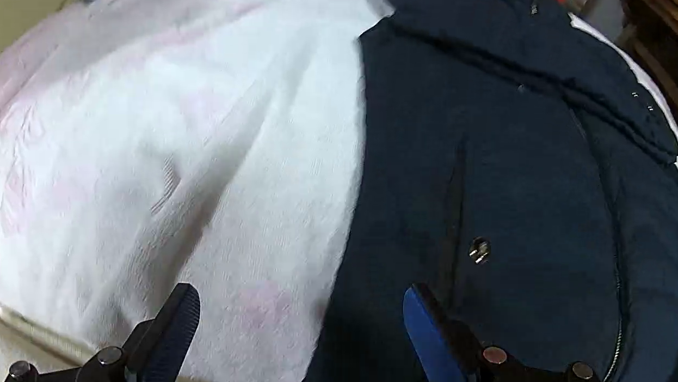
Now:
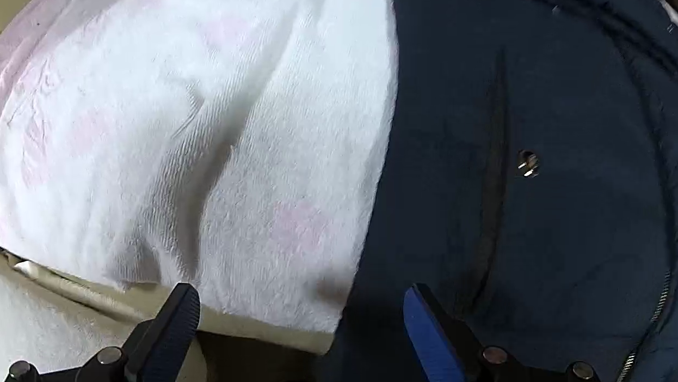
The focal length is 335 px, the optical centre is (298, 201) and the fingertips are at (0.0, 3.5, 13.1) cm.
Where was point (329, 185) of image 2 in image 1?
[293, 269]
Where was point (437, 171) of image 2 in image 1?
[392, 261]
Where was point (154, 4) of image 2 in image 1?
[138, 67]
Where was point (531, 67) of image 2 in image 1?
[491, 153]
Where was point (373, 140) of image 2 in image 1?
[335, 229]
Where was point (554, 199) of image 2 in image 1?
[503, 282]
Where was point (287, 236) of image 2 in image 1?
[252, 314]
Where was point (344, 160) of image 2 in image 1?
[307, 246]
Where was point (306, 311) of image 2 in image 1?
[268, 380]
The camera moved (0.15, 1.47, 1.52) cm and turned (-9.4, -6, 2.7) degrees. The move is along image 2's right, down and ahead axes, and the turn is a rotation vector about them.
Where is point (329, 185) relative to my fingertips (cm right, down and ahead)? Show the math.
Match in image 1: (293, 269)
Lens distortion: small
Without the rotation = (293, 269) rotated by (9.4, 6, -2.7) degrees = (330, 213)
Disparity in y = 213 - 185 = 28 px
Pixels from centre = 213 - 201 = 12 px
Depth = (focal length * move down - pixels from centre * move ahead) / disparity = (335 * 1.47 - 12 * 1.52) / 28 = (492.45 - 18.24) / 28 = 474.21 / 28 = 16.9 cm
Right of the camera = (x - centre x) * depth / focal length = (329 - 298) * 16.9 / 335 = 1.6 cm
Down from the camera = (y - centre y) * depth / focal length = (185 - 201) * 16.9 / 335 = -0.8 cm
Offset = (right, down, depth) - fingertips = (1.6, -0.8, 16.9) - (0.0, 3.5, 13.1) = (1.6, -4.3, 3.8) cm
Between the fingers? no
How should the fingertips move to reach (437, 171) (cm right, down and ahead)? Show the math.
Match in image 1: (392, 261)
Lens distortion: too large to triangulate
Depth by eye: about 14.7 cm
Right of the camera: about 6.5 cm
Down from the camera: about -1.4 cm
Offset = (right, down, depth) - fingertips = (6.5, -1.4, 14.7) - (0.0, 3.5, 13.1) = (6.5, -4.9, 1.6) cm
Between the fingers? no
